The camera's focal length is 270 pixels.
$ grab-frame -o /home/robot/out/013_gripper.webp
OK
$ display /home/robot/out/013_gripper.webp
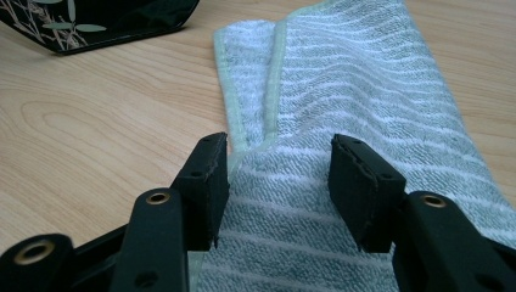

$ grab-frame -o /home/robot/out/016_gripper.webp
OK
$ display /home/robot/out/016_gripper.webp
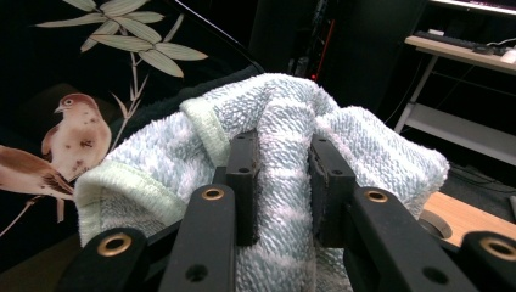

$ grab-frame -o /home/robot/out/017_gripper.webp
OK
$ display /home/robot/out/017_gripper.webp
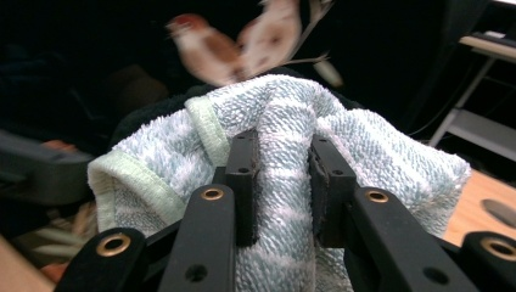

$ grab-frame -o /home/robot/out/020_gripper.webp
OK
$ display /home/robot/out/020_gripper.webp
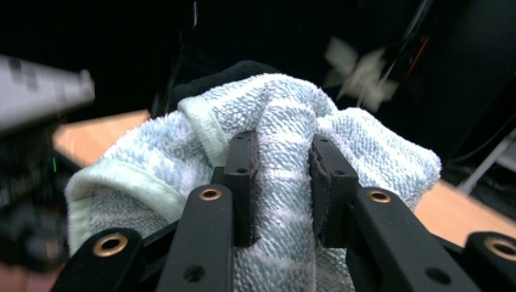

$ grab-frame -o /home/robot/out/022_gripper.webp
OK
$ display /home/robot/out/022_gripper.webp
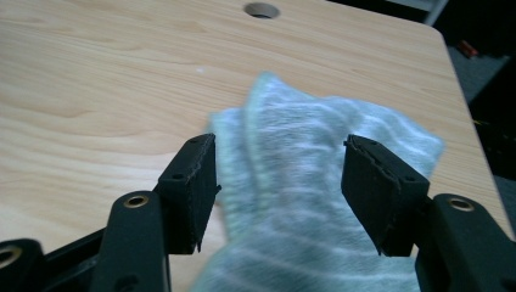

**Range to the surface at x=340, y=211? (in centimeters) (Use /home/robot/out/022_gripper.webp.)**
17

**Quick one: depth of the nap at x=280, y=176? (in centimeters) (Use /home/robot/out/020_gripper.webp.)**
8

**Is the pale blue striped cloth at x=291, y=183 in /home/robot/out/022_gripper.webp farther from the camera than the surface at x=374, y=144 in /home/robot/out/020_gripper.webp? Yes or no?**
Yes

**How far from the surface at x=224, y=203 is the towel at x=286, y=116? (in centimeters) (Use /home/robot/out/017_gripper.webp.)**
4

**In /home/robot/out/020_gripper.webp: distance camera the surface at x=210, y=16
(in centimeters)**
114

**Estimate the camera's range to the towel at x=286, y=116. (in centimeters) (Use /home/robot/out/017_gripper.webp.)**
10

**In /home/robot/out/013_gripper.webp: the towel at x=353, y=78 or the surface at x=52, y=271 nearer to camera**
surface at x=52, y=271

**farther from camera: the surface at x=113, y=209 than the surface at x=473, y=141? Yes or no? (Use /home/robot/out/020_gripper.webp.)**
No

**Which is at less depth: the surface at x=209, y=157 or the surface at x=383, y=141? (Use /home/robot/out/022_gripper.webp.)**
surface at x=209, y=157

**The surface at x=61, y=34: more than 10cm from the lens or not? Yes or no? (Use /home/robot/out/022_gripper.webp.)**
Yes

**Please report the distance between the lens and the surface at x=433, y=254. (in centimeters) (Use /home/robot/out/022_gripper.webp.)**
7

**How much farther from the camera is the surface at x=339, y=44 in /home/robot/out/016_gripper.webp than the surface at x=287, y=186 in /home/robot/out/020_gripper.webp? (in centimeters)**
155

